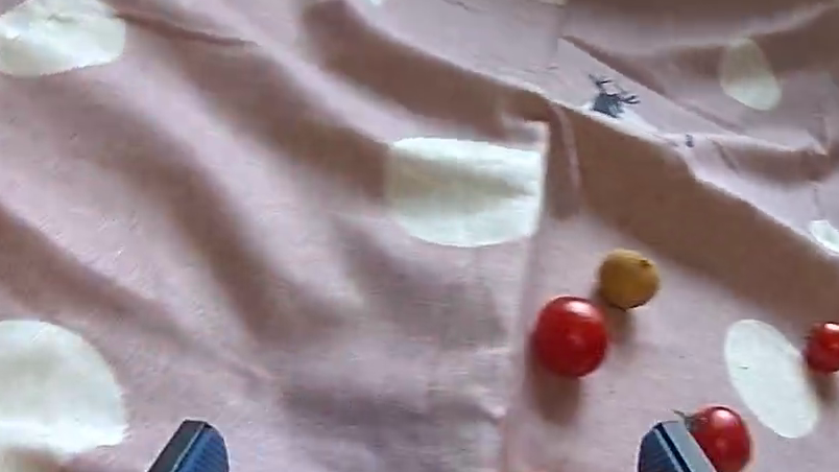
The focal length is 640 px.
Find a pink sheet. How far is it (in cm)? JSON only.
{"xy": [253, 205], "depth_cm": 21.9}
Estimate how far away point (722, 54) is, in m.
0.47
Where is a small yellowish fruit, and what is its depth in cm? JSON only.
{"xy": [627, 276], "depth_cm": 26.0}
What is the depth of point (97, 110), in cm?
21.8
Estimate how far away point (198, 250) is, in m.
0.20
